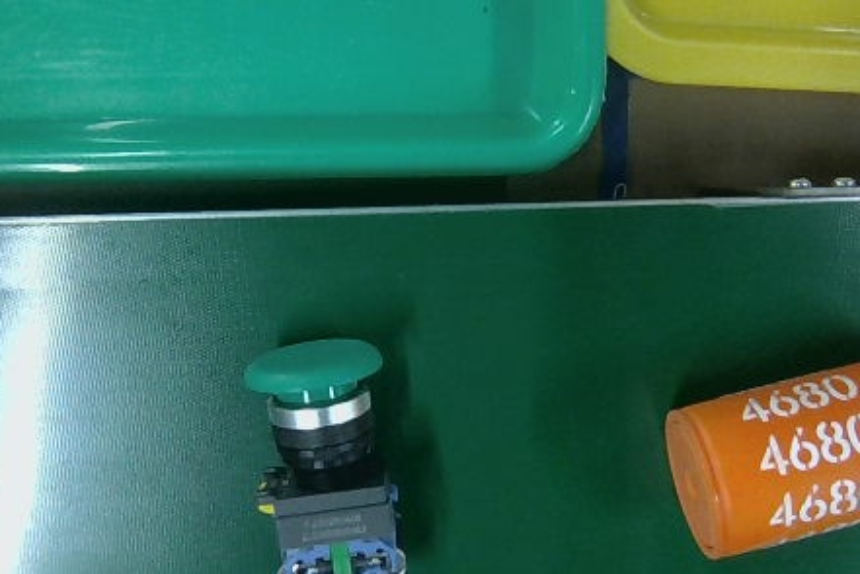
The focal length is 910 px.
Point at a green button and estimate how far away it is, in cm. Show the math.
Location: (322, 369)
Endpoints: (247, 383), (381, 360)
Apparent size = √((381 - 247)² + (383 - 360)²) = 136 px
True size ≈ 3.9 cm
Distance = focal length · true size / apparent size = 910 · 3.9 / 136 = 26.1 cm
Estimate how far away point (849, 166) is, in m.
0.348
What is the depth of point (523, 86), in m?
0.319
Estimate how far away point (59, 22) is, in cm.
30.4
